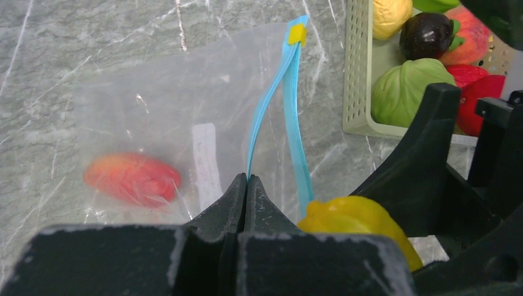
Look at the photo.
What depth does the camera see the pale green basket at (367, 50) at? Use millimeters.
The pale green basket at (367, 50) has a depth from the camera of 307 mm.
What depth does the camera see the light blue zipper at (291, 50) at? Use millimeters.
The light blue zipper at (291, 50) has a depth from the camera of 175 mm.
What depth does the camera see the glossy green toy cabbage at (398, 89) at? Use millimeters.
The glossy green toy cabbage at (398, 89) has a depth from the camera of 318 mm.
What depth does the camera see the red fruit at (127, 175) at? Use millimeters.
The red fruit at (127, 175) has a depth from the camera of 328 mm.
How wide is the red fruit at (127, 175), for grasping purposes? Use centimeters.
The red fruit at (127, 175) is approximately 5.9 cm in width.
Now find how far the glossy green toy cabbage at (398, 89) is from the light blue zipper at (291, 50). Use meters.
The light blue zipper at (291, 50) and the glossy green toy cabbage at (398, 89) are 0.205 m apart.
